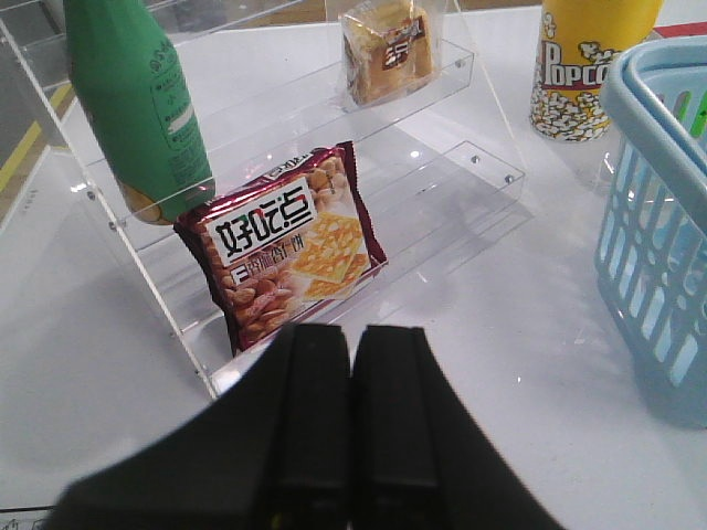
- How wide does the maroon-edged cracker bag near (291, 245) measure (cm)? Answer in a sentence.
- The physical width of the maroon-edged cracker bag near (291, 245) comes out to 13.6 centimeters.
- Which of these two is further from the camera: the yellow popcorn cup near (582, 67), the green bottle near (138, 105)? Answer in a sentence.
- Comparing the green bottle near (138, 105) and the yellow popcorn cup near (582, 67), the more distant object is the yellow popcorn cup.
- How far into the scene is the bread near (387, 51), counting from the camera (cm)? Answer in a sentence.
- In camera coordinates, the bread near (387, 51) has a depth of 44.4 centimeters.
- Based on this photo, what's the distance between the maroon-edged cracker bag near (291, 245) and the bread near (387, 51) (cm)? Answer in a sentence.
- The segment joining the maroon-edged cracker bag near (291, 245) and the bread near (387, 51) has a length of 18.0 centimeters.
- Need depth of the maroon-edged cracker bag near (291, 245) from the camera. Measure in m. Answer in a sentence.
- Relative to the camera, the maroon-edged cracker bag near (291, 245) sits at a depth of 0.400 meters.
